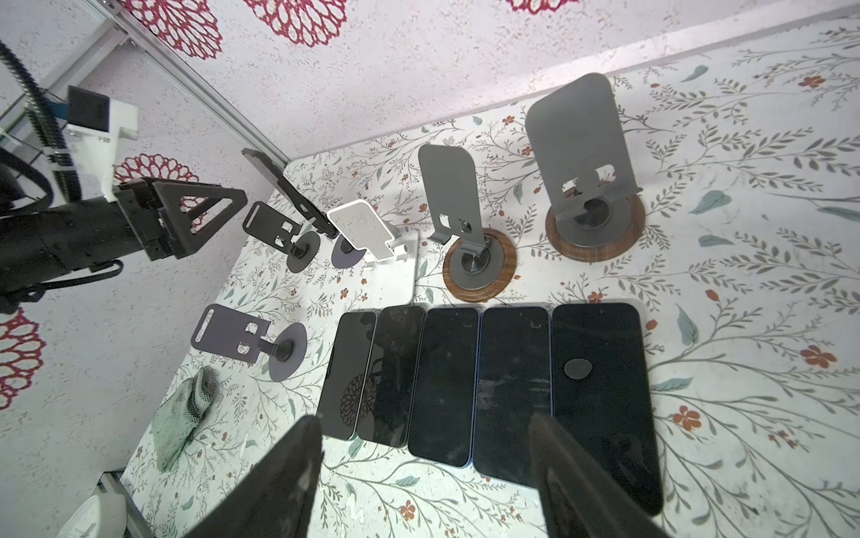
Measured only along the gripper's pointing direction, how far away from the fingertips is the black phone @ x=338, y=406? 7.8 inches
For alignment with the black phone @ x=338, y=406, would you move the gripper left or right? left
